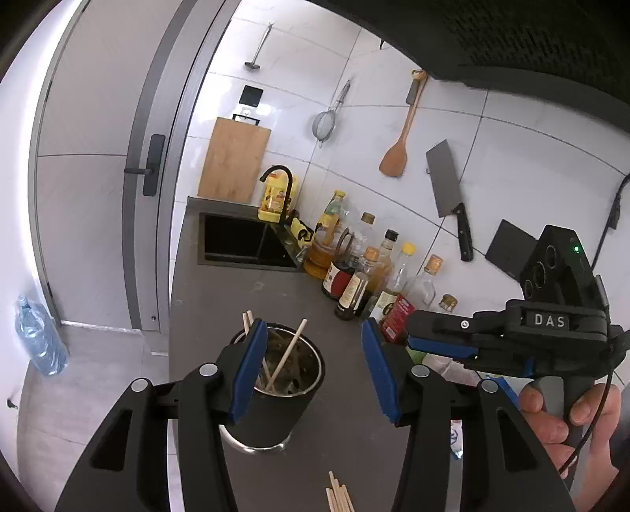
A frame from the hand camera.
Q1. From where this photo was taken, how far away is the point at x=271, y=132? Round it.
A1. 98cm

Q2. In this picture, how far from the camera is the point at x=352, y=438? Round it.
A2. 32cm

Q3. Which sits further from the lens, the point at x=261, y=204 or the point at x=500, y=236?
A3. The point at x=261, y=204

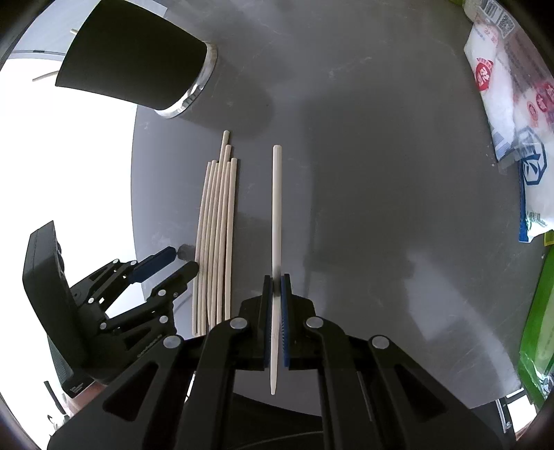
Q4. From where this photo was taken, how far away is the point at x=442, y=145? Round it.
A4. 10cm

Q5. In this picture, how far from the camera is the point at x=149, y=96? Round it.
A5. 17cm

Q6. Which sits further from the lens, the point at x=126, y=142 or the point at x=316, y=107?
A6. The point at x=126, y=142

